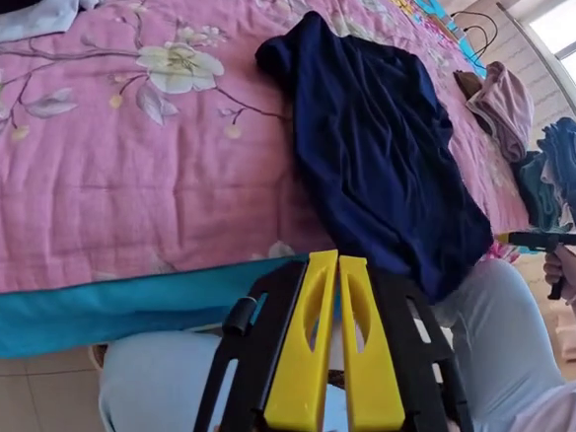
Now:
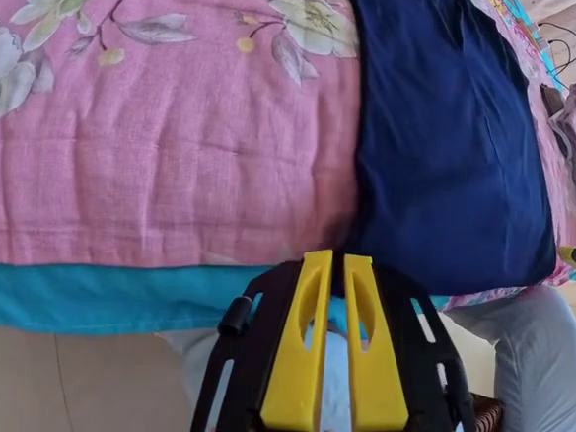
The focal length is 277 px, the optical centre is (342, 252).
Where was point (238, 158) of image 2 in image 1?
[109, 192]
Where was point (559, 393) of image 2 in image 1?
[517, 366]
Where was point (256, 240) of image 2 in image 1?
[130, 255]
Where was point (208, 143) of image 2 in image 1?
[86, 185]
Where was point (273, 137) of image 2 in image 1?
[137, 171]
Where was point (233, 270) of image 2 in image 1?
[117, 283]
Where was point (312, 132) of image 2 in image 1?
[170, 160]
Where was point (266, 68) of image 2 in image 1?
[132, 116]
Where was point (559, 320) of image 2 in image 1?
[506, 292]
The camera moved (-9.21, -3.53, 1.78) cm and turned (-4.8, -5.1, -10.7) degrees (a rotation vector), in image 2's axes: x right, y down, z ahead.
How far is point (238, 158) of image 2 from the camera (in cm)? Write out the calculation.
Same point in image 1: (109, 192)
Lens distortion: too large to triangulate
Estimated depth ~ 16.6 cm
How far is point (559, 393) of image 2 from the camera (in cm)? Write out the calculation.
Same point in image 1: (517, 366)
Lens distortion: too large to triangulate
Estimated depth ~ 35.6 cm
